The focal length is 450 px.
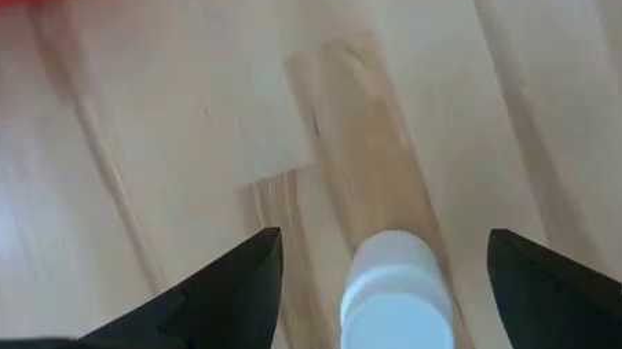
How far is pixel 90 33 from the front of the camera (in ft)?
0.729

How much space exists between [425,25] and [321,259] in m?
0.121

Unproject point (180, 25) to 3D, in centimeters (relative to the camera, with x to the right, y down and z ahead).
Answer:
(-6.1, -7.0, 21.4)

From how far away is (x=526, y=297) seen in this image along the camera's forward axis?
84 millimetres

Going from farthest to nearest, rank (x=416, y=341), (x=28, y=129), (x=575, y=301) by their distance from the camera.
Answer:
1. (x=28, y=129)
2. (x=416, y=341)
3. (x=575, y=301)

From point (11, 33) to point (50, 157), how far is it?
0.063m

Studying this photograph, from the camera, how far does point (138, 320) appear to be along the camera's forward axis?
6.5 centimetres

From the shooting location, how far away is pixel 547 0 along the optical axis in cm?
18.8

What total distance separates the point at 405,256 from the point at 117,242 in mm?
150

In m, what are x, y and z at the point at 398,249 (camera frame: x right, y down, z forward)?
(0.035, 0.030, 0.178)

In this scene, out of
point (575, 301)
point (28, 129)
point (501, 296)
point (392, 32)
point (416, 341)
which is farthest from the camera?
point (28, 129)

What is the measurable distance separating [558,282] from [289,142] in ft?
0.509

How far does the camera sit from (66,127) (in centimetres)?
23.1

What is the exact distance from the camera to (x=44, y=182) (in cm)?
23.6

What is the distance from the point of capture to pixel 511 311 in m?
0.091

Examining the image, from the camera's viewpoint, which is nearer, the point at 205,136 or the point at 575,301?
the point at 575,301

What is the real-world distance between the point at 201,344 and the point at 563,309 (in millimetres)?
58

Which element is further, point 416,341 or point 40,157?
point 40,157

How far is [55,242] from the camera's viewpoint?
0.239 meters

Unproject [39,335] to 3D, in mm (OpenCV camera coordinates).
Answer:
(-142, 85, 246)

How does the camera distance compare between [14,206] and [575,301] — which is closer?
[575,301]

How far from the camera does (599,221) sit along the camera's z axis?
7.68 inches
